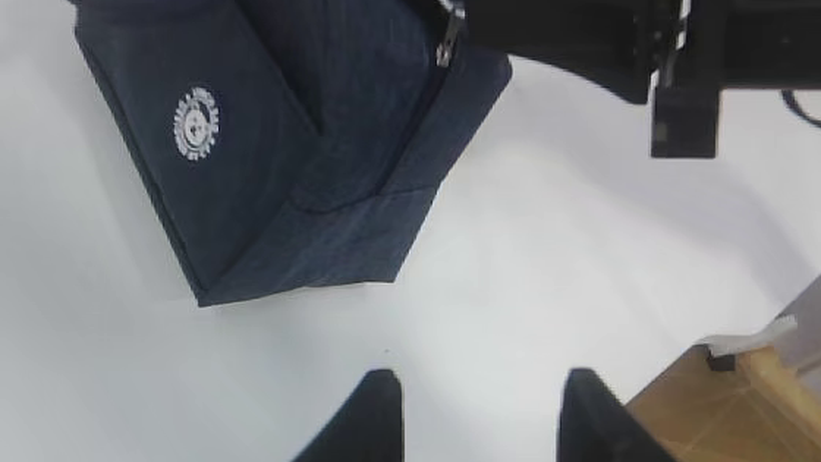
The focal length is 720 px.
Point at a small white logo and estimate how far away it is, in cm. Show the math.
Position in the image: (197, 113)
Endpoints: (197, 87), (197, 160)
Apparent span = 160 - 87 = 73 px
Physical span ≈ 3.4 cm
Depth = focal length * physical span / apparent span = 720 * 3.4 / 73 = 33.5 cm
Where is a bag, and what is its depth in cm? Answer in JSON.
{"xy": [258, 37], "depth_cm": 28.4}
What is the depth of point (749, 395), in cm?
148.9
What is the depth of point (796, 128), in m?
0.71
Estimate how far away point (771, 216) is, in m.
0.62
